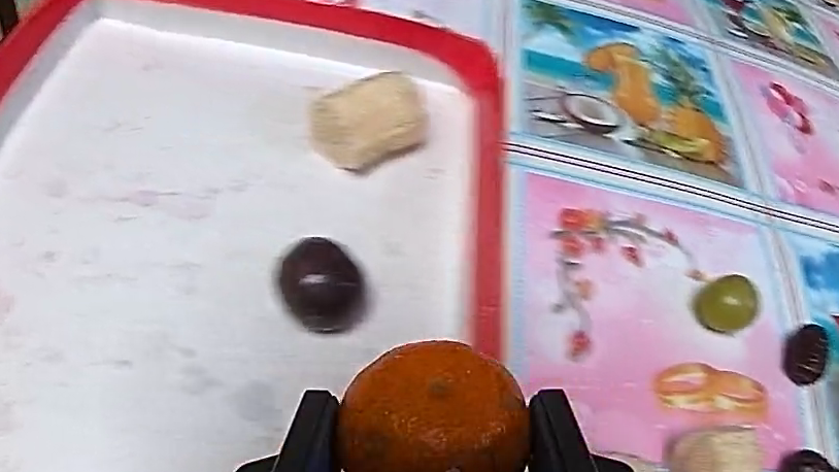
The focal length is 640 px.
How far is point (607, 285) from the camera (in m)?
0.247
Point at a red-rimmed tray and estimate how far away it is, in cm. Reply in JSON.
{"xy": [478, 208], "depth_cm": 23.7}
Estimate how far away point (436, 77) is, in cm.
29.2
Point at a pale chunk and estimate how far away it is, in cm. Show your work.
Pixel: (370, 121)
Edges: (314, 146), (426, 99)
Apparent size = sqrt((426 - 314)^2 + (146 - 99)^2) = 121 px
Actual size ≈ 4.8 cm
Depth = focal length * actual size / apparent size = 640 * 4.8 / 121 = 25.4 cm
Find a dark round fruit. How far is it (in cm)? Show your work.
Pixel: (319, 283)
Edges: (287, 252), (358, 323)
Apparent size = sqrt((358 - 287)^2 + (323 - 252)^2) = 100 px
Actual size ≈ 3.1 cm
Depth = focal length * actual size / apparent size = 640 * 3.1 / 100 = 19.8 cm
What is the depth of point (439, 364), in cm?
11.5
